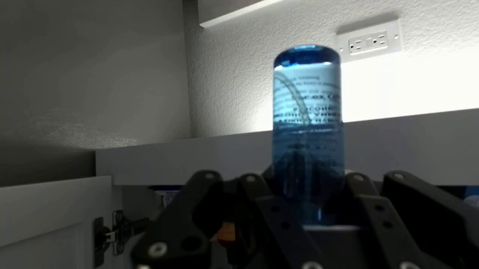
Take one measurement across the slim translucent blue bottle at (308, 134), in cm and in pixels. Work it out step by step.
Real size ≈ 3.3 cm
Opposite edges: (272, 134), (342, 134)
Size in pixels = 342 - 272 = 70 px
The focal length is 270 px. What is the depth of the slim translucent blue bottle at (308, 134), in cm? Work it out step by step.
Distance = focal length * real size / size in pixels = 270 * 3.3 / 70 = 12.7 cm
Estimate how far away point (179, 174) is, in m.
0.351
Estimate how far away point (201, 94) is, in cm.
71.7
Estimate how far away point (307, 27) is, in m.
0.588
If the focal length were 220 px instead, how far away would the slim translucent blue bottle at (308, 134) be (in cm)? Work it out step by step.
Distance = focal length * real size / size in pixels = 220 * 3.3 / 70 = 10.4 cm
